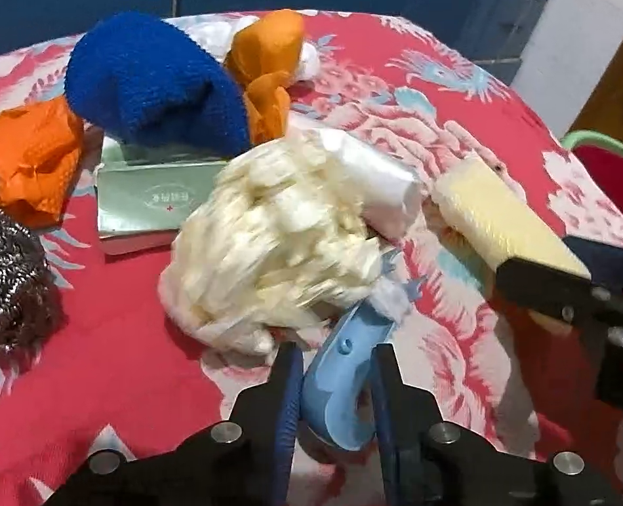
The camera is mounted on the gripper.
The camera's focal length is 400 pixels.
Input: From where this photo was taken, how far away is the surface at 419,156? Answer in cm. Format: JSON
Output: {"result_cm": 20.5}
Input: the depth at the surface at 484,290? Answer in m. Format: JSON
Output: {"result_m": 0.159}
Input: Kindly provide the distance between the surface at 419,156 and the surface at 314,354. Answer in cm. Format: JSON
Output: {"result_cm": 12.9}
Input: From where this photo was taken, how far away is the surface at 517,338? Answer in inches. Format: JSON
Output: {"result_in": 5.8}
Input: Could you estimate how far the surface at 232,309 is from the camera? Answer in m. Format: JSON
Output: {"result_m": 0.105}
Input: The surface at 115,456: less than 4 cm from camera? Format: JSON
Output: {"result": false}
